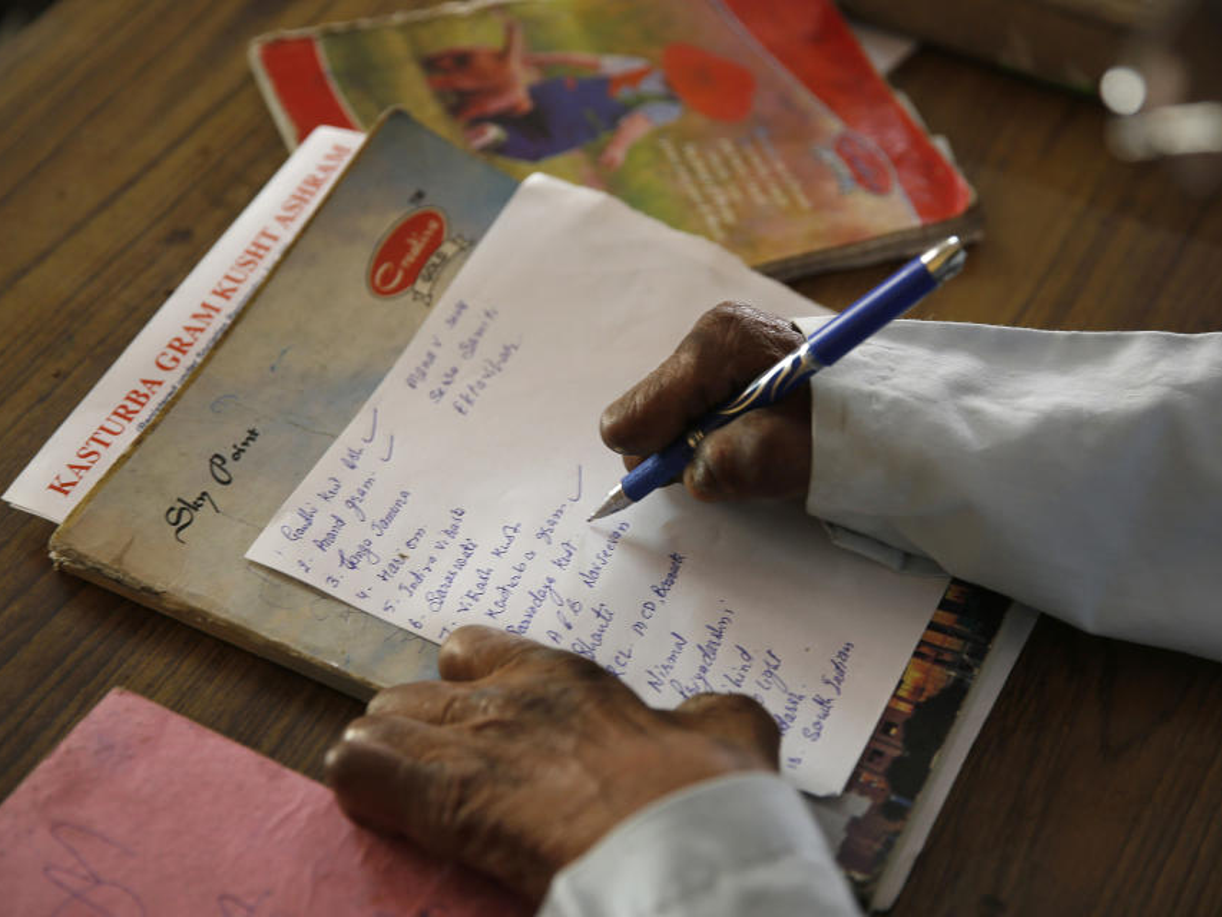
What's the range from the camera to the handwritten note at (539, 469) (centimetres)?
Around 50 centimetres
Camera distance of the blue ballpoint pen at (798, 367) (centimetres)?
Around 45 centimetres
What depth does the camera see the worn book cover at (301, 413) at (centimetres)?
Around 51 centimetres
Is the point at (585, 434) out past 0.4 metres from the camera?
Yes
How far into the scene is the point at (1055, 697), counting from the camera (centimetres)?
Around 45 centimetres
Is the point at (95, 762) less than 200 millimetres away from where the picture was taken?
No
